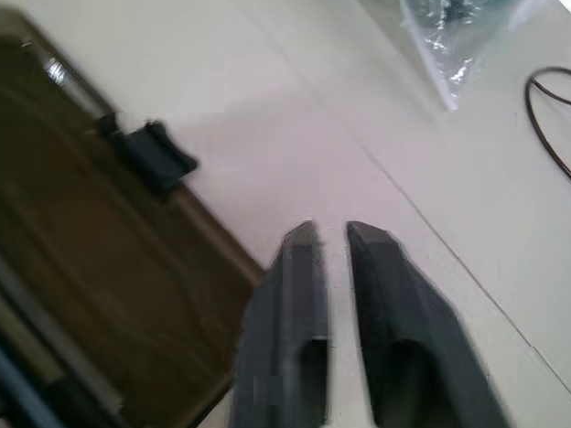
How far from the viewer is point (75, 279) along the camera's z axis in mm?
150

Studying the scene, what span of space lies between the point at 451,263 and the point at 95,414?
0.21 m

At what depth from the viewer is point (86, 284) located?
151 mm

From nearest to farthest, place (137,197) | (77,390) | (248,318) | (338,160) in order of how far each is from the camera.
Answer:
(248,318)
(77,390)
(137,197)
(338,160)

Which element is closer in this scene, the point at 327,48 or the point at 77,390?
the point at 77,390

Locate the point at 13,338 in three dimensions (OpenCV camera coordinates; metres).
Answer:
(-0.096, 0.044, 0.124)

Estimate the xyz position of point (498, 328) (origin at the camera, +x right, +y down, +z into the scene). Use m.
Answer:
(0.131, 0.071, 0.222)

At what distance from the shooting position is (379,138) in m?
0.26

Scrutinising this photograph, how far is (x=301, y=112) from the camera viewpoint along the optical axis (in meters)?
0.25

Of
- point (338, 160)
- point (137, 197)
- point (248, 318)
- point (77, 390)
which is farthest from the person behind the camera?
point (338, 160)

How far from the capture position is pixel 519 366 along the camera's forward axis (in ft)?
0.71

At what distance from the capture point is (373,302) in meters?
0.07

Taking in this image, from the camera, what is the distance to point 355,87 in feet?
0.92

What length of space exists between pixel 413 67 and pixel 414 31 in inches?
1.09

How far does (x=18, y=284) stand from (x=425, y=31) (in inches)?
12.83

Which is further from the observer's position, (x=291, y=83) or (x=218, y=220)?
(x=291, y=83)

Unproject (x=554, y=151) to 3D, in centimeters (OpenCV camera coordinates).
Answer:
(24.6, -5.7, 33.2)

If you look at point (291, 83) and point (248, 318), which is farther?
point (291, 83)

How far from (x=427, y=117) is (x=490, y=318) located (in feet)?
0.52

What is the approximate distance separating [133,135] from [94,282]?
7.3 centimetres

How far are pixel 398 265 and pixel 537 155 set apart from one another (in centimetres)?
32.6

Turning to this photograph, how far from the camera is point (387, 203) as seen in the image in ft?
0.78

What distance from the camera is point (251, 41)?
258mm
